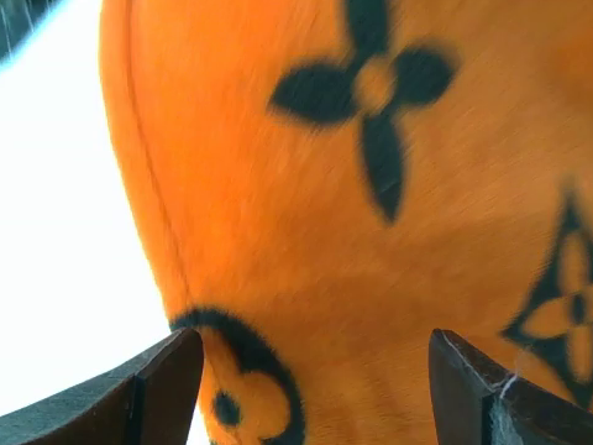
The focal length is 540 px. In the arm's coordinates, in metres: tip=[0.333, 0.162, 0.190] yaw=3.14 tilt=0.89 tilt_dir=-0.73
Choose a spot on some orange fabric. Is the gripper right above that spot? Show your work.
Orange fabric: at (588, 204)
Where the gripper would land: (349, 321)
Gap right in the image: about 0.046 m
Gap up in the image: about 0.033 m
Image right, in the arm's axes = (cos(yaw), sin(yaw)) = (cos(3.14), sin(3.14)) = (-1.000, 0.002)
Image up, in the arm's axes = (-sin(yaw), cos(yaw)) = (-0.002, -1.000)
Move = gap right * image right + gap up * image up = 0.046 * (-1.000, 0.002) + 0.033 * (-0.002, -1.000) = (-0.046, -0.033) m
Goal = tip + move = (0.333, 0.162) + (-0.046, -0.033) = (0.287, 0.129) m
Distance to move = sqrt((-0.046)^2 + (-0.033)^2) = 0.057 m
Lined up (within 0.02 m)? 0.057 >= 0.02, so no
